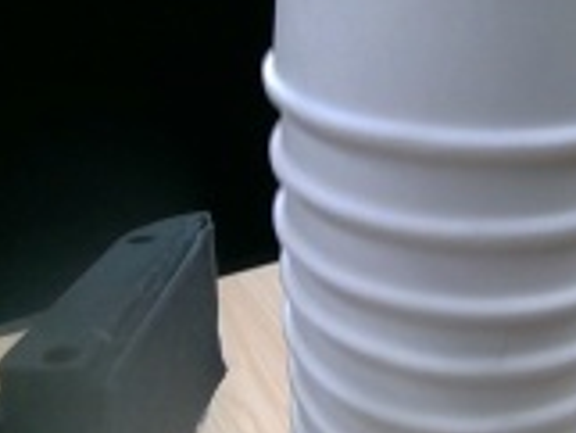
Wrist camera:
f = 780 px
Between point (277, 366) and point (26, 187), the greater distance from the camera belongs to point (26, 187).
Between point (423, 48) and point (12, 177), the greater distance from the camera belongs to point (12, 177).
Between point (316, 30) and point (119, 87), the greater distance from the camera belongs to point (119, 87).
